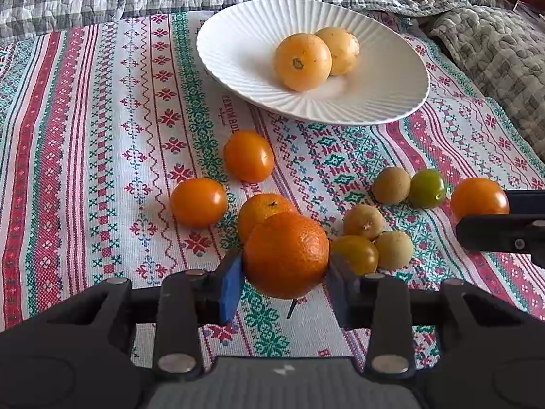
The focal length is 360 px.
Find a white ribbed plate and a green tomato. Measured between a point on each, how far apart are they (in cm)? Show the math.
White ribbed plate: pixel (237, 46), depth ≈ 32.0 cm
Green tomato: pixel (428, 188), depth ≈ 24.5 cm
Gap in the image plane ≈ 19.5 cm
Depth gap = 32.0 - 24.5 = 7.5 cm
Distance = √(gap in the image plane² + depth gap²) = √(19.5² + 7.5²) = 20.9 cm
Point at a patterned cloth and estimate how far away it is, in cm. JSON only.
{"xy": [52, 158], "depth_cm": 22.7}
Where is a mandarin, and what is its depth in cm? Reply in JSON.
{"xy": [286, 256], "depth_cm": 13.3}
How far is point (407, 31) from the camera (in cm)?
45.9
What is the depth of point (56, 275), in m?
0.178
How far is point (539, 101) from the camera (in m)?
0.340
